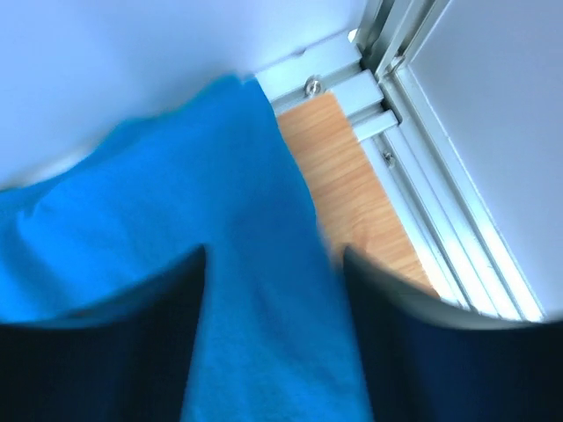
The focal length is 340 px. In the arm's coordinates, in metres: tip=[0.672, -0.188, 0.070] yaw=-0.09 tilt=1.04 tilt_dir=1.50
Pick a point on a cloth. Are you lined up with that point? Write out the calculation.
Cloth: pixel (206, 175)
Going straight down, the gripper lands at: (277, 258)
Offset right in the picture ≈ -0.038 m
Offset up in the picture ≈ 0.044 m
Picture right, in the arm's axes = (cos(yaw), sin(yaw)) = (cos(-0.09), sin(-0.09)) = (0.996, -0.090)
Picture up, in the arm's axes = (-sin(yaw), cos(yaw)) = (0.090, 0.996)
Move = offset right × picture right + offset up × picture up = -0.038 × (0.996, -0.090) + 0.044 × (0.090, 0.996) = (-0.034, 0.047) m
Goal = tip + move = (0.672, -0.188) + (-0.034, 0.047) = (0.638, -0.141) m
Length of the move = √((-0.034)² + 0.047²) = 0.058 m
Lined up (within 0.02 m)? 0.058 ≥ 0.02, so no
